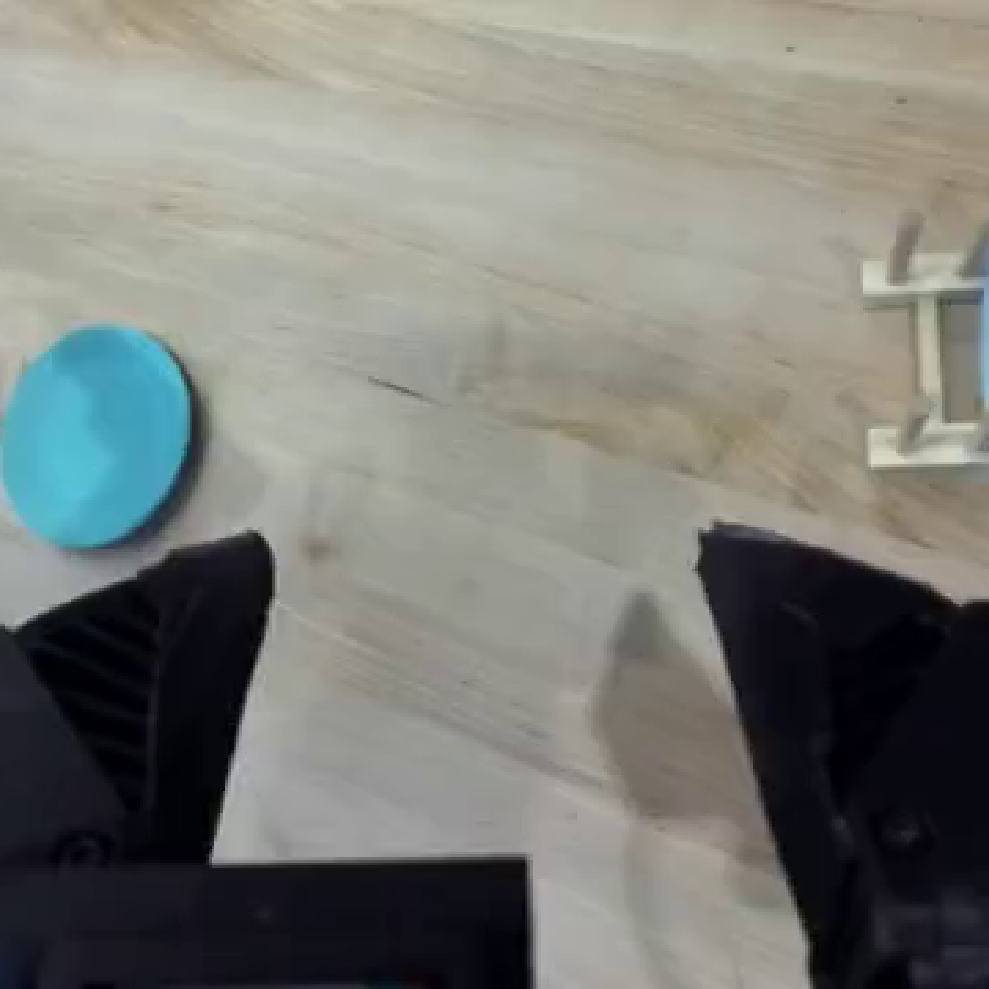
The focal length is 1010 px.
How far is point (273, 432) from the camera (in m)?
0.485
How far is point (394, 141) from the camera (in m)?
0.493
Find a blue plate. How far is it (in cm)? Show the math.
Position in the image: (97, 416)
Edge pixels: (96, 328), (96, 545)
Size in the image = 545 - 328 = 217 px
Physical size ≈ 11.4 cm
Distance from the camera = focal length × physical size / size in the image = 1010 × 11.4 / 217 = 53.1 cm
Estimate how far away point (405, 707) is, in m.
0.440
